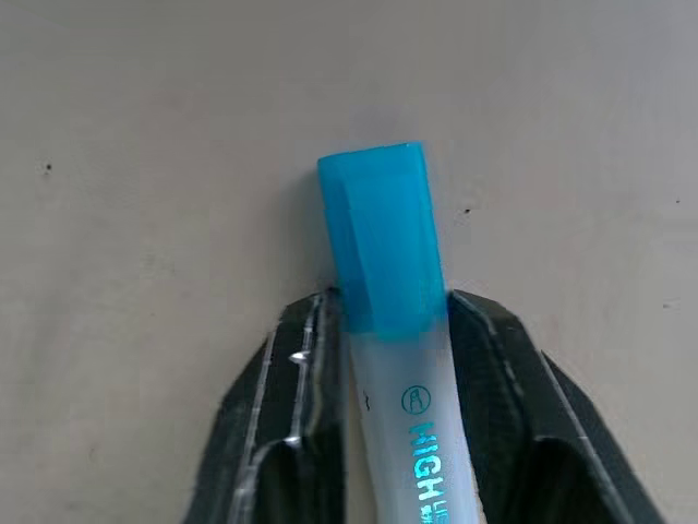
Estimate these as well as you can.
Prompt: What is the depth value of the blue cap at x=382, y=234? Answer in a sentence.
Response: That's 3.4 in.

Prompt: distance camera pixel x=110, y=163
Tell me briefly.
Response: Roughly 3.5 in.

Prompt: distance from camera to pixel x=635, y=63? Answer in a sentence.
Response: It's 4.4 in away.

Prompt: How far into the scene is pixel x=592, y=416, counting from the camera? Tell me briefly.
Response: Looks like 2.4 in.

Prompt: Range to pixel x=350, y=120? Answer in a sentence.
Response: I'd say 3.9 in.

